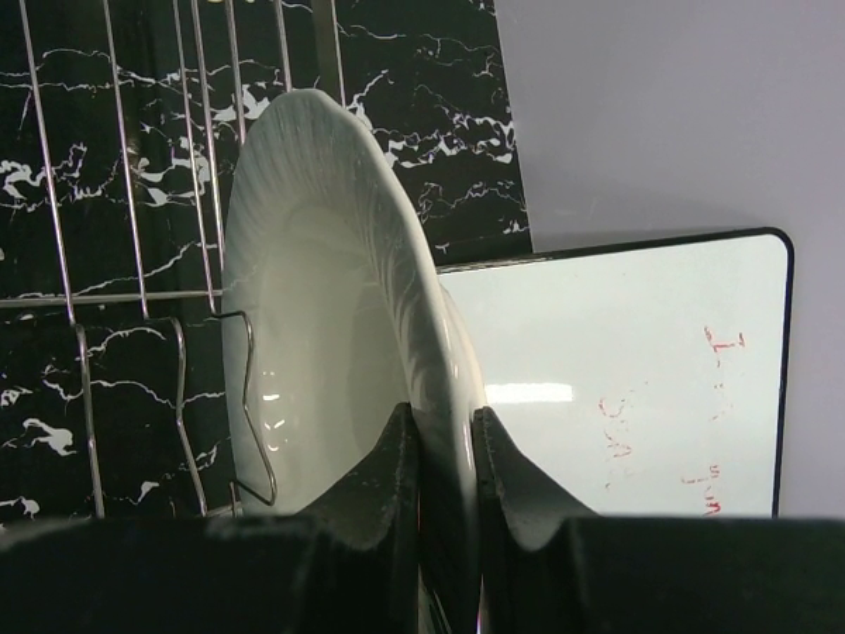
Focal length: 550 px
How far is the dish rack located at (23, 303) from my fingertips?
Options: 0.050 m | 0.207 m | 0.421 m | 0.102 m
0.207 m
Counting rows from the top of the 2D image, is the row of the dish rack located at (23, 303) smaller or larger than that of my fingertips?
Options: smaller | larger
smaller
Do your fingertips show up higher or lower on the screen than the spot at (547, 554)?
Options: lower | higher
higher
